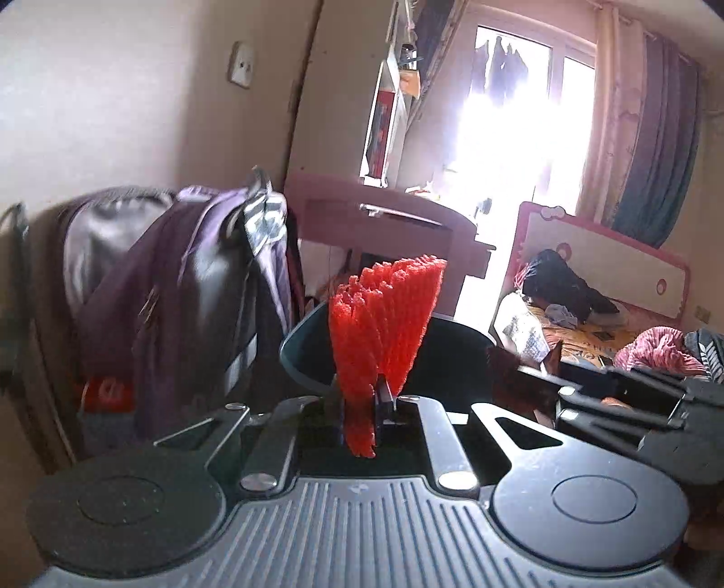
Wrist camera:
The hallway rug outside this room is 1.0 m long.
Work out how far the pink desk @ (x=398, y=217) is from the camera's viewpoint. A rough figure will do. The pink desk @ (x=398, y=217) sits about 85 centimetres away.
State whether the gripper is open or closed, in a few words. Closed on a red object
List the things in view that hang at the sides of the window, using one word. Curtains
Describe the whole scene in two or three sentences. A gripper holds a bright red, ridged object in front of a dark bin in a bedroom. Purple and grey backpacks are on the left, with a tall white shelf and a pink piece of furniture behind the bin. On the right, a bed with clothes on it sits near a bright window with curtains.
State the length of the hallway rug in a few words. 1.0 m
